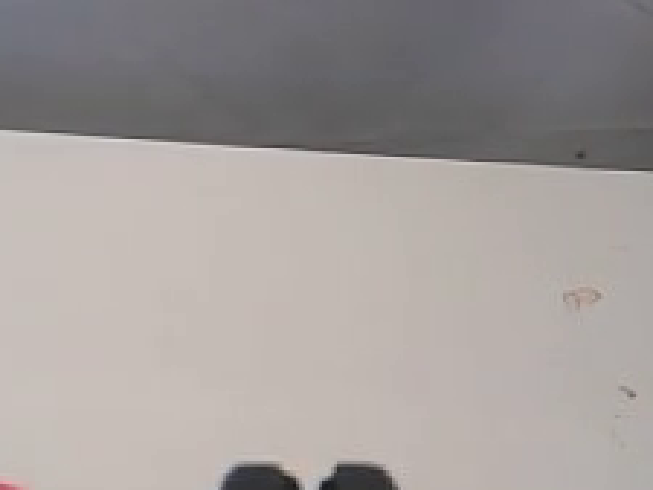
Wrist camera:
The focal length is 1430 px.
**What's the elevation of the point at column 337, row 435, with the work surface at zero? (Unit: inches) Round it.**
~0 inches

